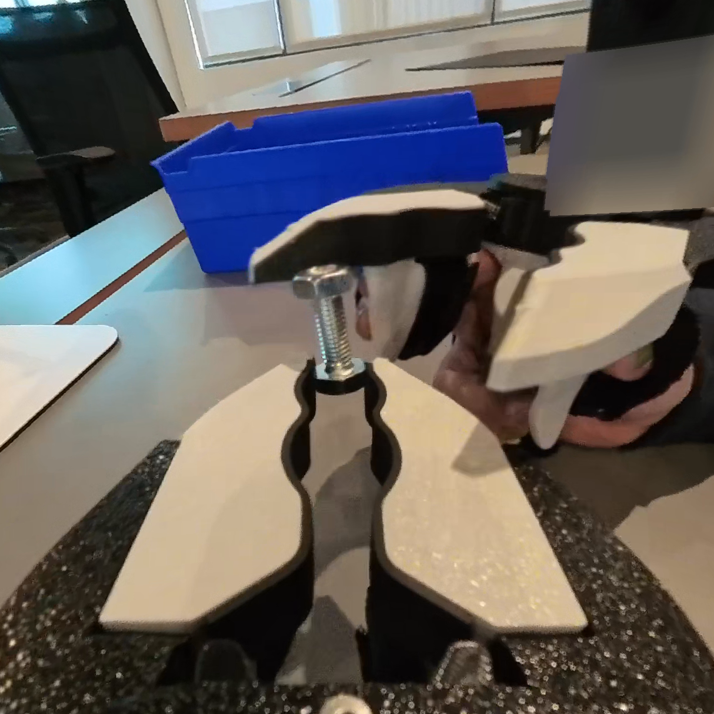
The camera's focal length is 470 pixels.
Q: In this picture, how far from the camera is the point at (283, 471)? A rough figure will do.
A: About 9cm
Q: What distance is the point at (117, 165) from the camera at? A rough figure will do.
A: About 135cm
Q: Give me the range from the camera to the point at (20, 203). A rough figure will do.
A: About 303cm
Q: Straight-line distance, the point at (117, 165) to the point at (605, 292)? A rough figure will do.
A: About 154cm
Q: Give me the depth of the point at (213, 576). A rough figure will do.
A: About 7cm
Q: Where along the depth axis is the point at (705, 461), counting from the camera? A rough figure will do.
A: About 21cm
